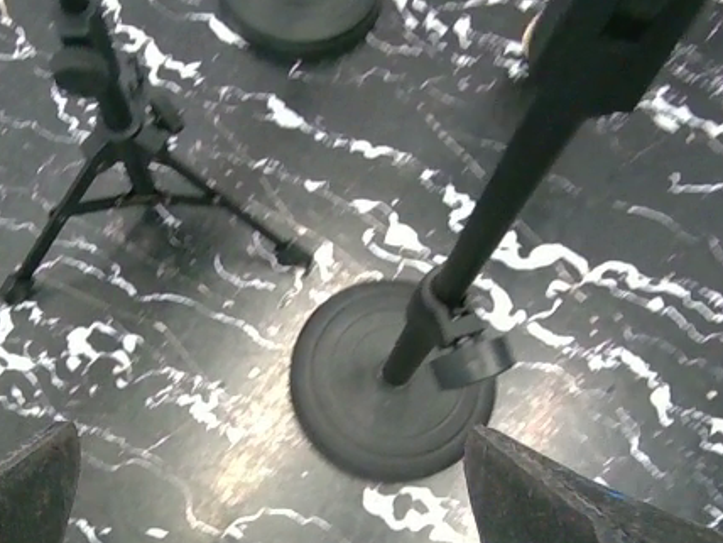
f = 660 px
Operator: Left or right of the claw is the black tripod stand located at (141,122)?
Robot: Left for the black tripod stand located at (141,122).
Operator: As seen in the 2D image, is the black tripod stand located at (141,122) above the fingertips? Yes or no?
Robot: Yes.
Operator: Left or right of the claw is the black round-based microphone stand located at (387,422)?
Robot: Right for the black round-based microphone stand located at (387,422).
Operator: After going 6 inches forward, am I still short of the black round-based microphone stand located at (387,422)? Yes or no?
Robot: No
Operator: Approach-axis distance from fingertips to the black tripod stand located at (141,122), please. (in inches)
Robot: Around 8.4 inches forward.
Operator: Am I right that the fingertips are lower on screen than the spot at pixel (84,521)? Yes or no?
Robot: No.
